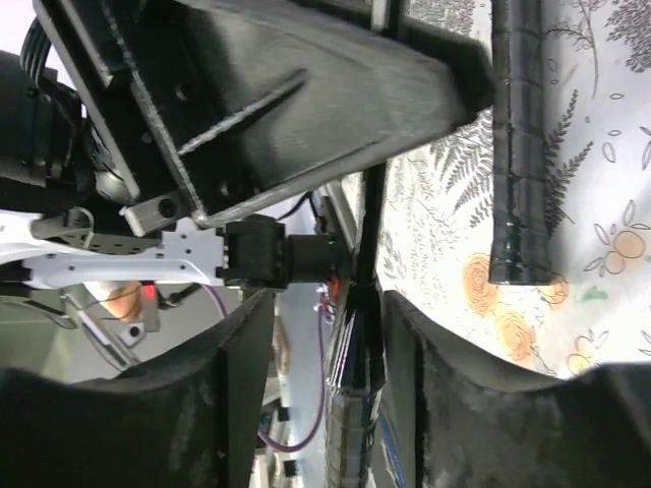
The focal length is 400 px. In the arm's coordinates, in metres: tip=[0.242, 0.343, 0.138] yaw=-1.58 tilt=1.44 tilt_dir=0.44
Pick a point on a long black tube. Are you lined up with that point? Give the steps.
Long black tube: at (519, 253)
Going straight down, the gripper lands at: (579, 305)
Offset right in the picture ≈ -0.008 m
Offset up in the picture ≈ 0.025 m
Picture right, in the arm's axes = (cos(yaw), sin(yaw)) = (cos(-1.58), sin(-1.58)) = (-0.009, -1.000)
Picture up, in the arm's axes = (-sin(yaw), cos(yaw)) = (1.000, -0.009)
Move = offset right * picture right + offset up * picture up = -0.008 * (-0.009, -1.000) + 0.025 * (1.000, -0.009) = (0.025, 0.008) m
Target = tip + move = (0.242, 0.343) + (0.025, 0.008) = (0.267, 0.351) m
Distance to move = sqrt(0.025^2 + 0.008^2) = 0.026 m
Lined up (within 0.02 m)? 0.026 >= 0.02, so no
